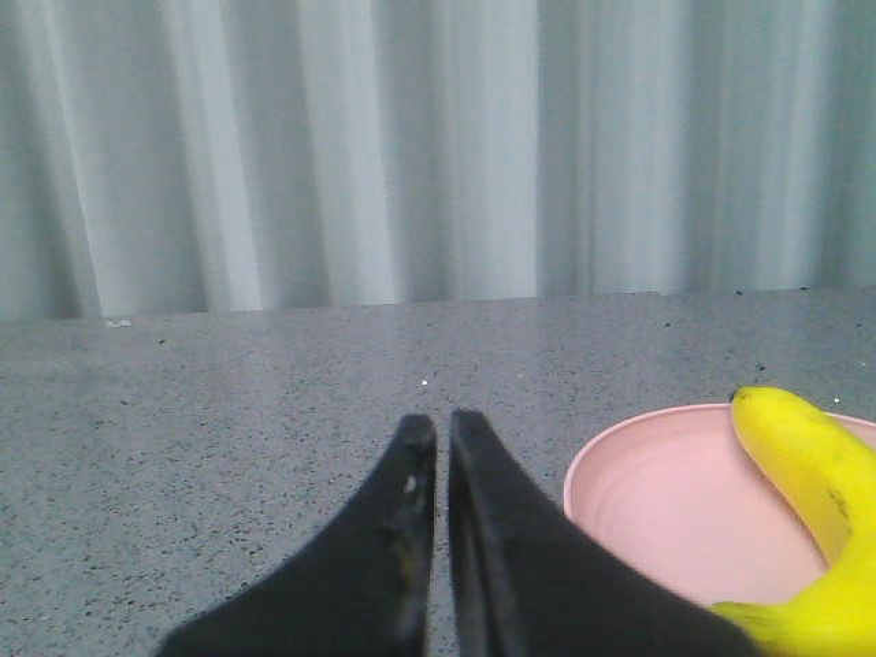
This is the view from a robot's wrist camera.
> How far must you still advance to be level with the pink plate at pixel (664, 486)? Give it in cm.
20.3 cm.
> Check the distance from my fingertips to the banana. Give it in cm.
25.0 cm.
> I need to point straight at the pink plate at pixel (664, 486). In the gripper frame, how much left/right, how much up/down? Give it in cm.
Right 12.2 cm / down 14.6 cm.
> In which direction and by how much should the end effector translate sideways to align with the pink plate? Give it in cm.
Right 12.2 cm.
